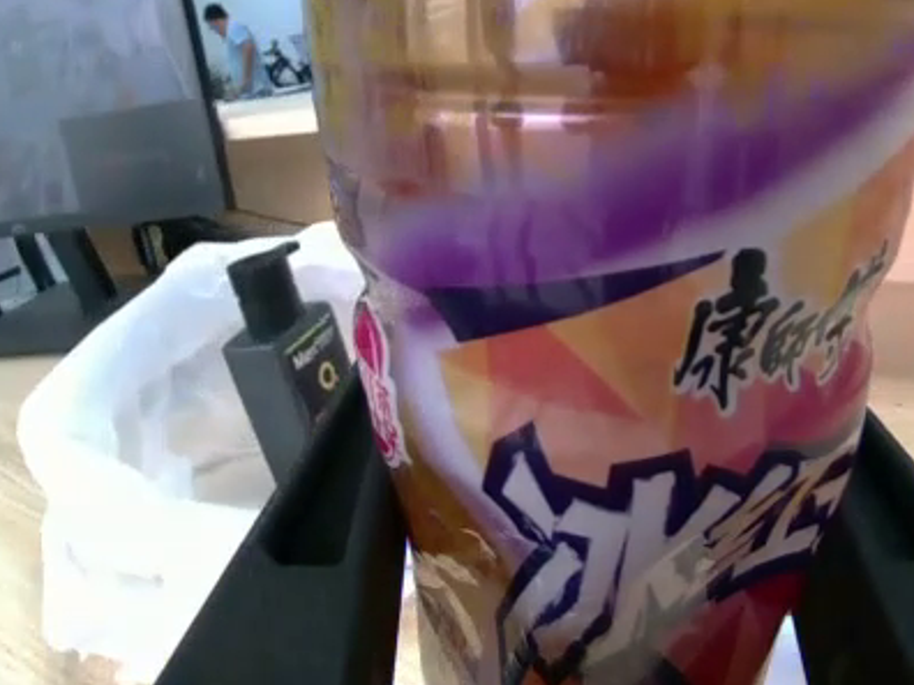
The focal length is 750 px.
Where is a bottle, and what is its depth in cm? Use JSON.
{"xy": [285, 354], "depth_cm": 38.2}
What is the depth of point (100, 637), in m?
0.319
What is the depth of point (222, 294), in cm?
46.2
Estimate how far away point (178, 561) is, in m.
0.342
